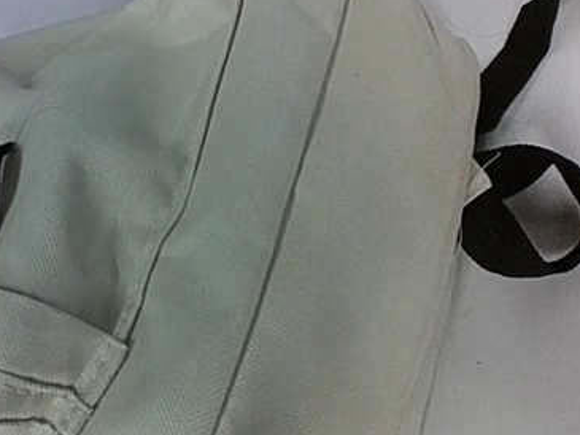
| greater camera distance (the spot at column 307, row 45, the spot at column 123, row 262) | the spot at column 307, row 45 |
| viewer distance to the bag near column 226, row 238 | 16.1 cm |
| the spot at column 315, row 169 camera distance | 17.4 cm |
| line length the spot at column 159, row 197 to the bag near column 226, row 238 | 2.5 cm |
